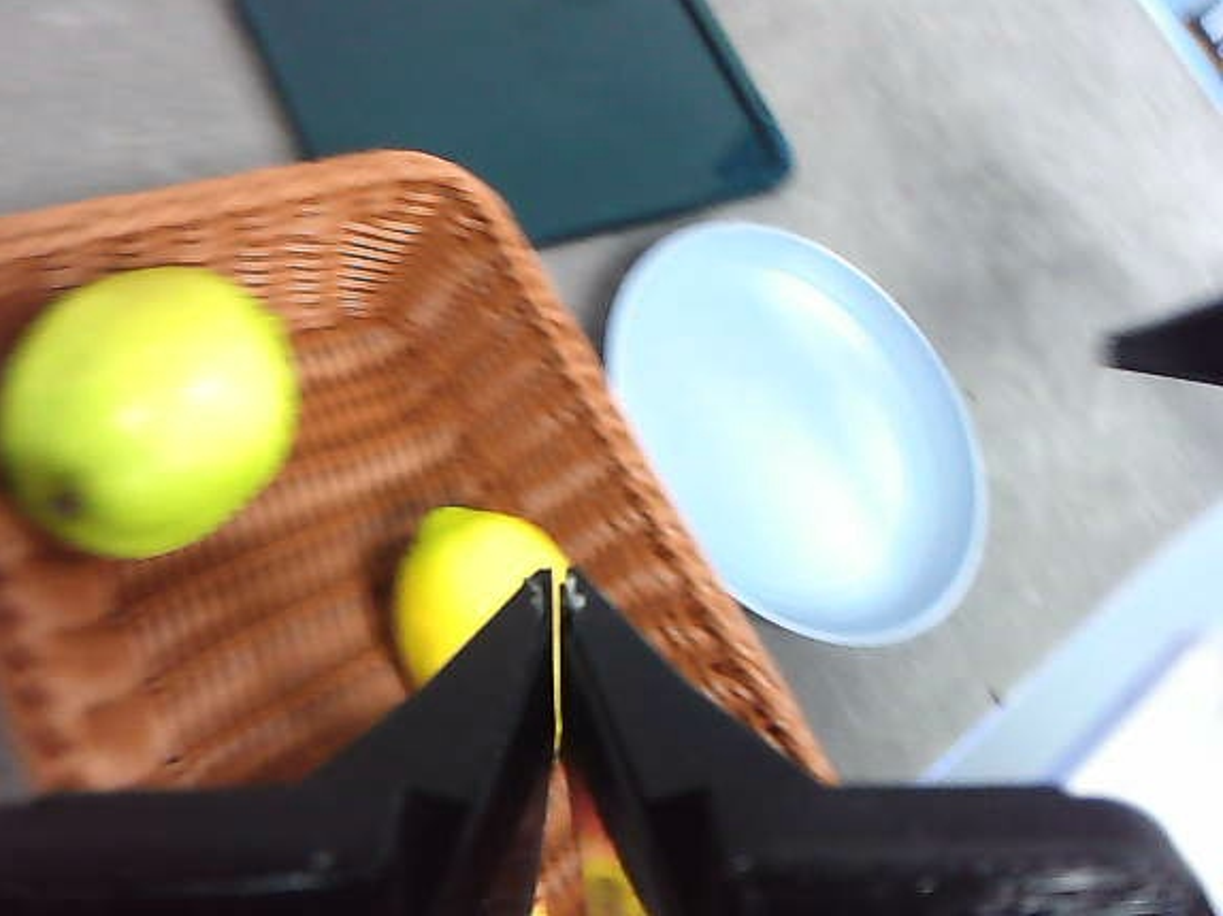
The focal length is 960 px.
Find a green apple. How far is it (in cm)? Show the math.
Pixel: (145, 405)
Edges: (35, 517), (253, 299)
Apparent span = sqrt((253 - 35)^2 + (517 - 299)^2) = 308 px
Real span: about 8.1 cm
Depth = focal length * real span / apparent span = 960 * 8.1 / 308 = 25.2 cm
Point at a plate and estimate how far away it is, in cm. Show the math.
Pixel: (804, 427)
Edges: (687, 229), (926, 630)
Apparent span = sqrt((926 - 687)^2 + (630 - 229)^2) = 467 px
Real span: about 20.9 cm
Depth = focal length * real span / apparent span = 960 * 20.9 / 467 = 43.0 cm
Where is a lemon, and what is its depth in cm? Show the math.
Pixel: (467, 563)
Edges: (393, 622), (528, 522)
Apparent span = sqrt((528 - 393)^2 + (622 - 522)^2) = 168 px
Real span: about 5.1 cm
Depth = focal length * real span / apparent span = 960 * 5.1 / 168 = 29.1 cm
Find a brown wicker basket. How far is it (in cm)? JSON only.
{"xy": [216, 661], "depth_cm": 28.9}
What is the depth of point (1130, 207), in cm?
69.0
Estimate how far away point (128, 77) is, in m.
0.377
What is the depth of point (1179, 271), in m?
0.683
